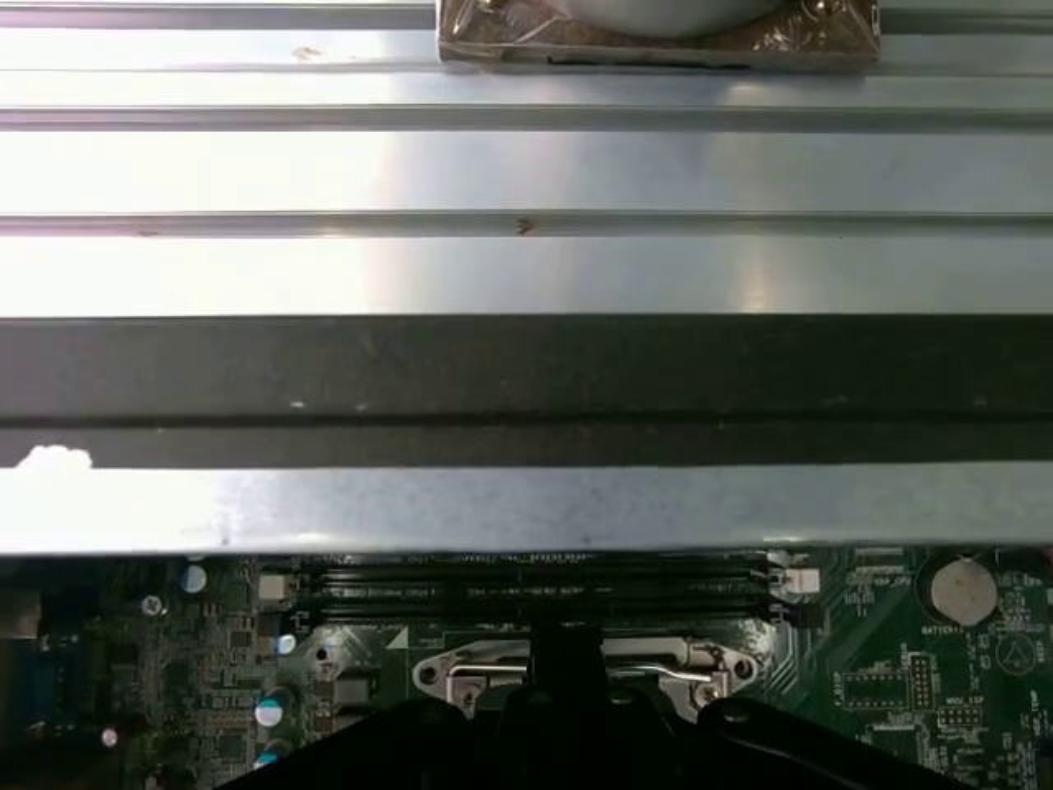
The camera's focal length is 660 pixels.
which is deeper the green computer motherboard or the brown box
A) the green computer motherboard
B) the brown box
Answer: B
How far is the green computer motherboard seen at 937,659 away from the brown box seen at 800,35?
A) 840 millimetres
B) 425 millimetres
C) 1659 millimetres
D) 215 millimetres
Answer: D
